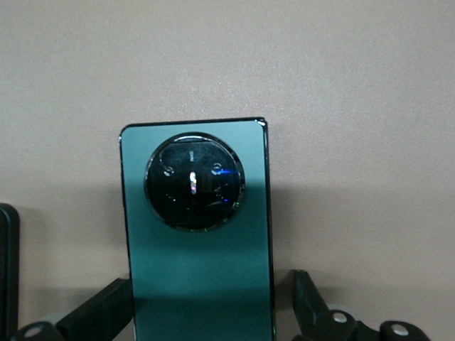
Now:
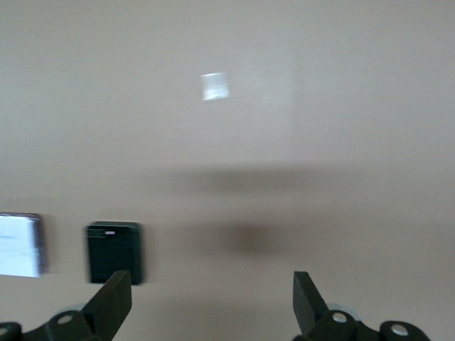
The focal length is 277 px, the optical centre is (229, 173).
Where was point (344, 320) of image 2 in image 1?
on the gripper
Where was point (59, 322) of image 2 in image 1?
on the gripper
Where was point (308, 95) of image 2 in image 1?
out of view
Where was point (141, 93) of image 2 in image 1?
out of view
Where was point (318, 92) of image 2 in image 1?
out of view
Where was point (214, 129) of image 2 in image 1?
out of view
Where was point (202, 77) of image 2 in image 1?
out of view
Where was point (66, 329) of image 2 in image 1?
on the gripper
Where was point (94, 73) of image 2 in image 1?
out of view
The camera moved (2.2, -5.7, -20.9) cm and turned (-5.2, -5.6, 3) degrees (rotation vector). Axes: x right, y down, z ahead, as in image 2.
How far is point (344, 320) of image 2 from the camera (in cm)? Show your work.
Same point in image 1: it moves with the camera, so can't triangulate
Estimated depth ≈ 10.1 cm
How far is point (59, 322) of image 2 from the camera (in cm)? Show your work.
Same point in image 1: it moves with the camera, so can't triangulate
Estimated depth ≈ 10.2 cm
